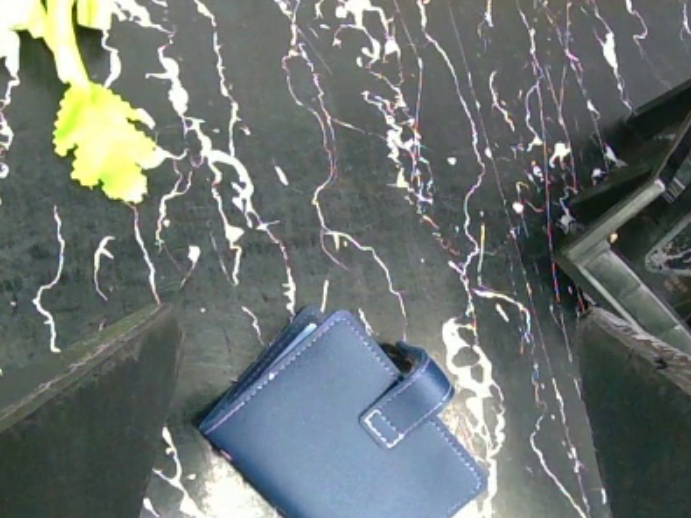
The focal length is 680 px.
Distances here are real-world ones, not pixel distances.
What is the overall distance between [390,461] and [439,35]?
0.811 feet

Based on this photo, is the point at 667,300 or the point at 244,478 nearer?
the point at 244,478

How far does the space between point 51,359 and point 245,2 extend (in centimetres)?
28.9

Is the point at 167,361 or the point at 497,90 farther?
the point at 497,90

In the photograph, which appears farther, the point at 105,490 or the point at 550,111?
the point at 550,111

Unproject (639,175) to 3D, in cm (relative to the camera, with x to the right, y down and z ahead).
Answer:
(16.0, -4.5, 36.0)

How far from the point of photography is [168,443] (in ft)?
0.96

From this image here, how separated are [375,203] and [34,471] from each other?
27.8cm

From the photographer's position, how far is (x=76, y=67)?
29.0cm

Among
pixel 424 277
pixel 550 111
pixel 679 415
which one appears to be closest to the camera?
pixel 679 415

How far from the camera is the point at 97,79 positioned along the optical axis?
31.5 centimetres

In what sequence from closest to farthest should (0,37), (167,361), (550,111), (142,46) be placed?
1. (167,361)
2. (0,37)
3. (142,46)
4. (550,111)

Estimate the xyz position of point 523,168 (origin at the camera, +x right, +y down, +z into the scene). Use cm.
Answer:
(10.7, -5.4, 40.2)

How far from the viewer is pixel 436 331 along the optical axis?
353 mm

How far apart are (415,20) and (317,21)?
6.4 centimetres

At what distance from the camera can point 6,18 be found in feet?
0.93

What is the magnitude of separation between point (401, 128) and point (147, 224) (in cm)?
14.7

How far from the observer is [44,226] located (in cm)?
29.2

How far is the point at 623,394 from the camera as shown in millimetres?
117

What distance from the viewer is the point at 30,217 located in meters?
0.29

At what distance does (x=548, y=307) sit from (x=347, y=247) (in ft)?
0.41

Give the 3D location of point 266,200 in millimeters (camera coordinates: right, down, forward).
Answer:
(-38, -29, 334)

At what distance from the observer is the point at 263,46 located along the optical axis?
353mm
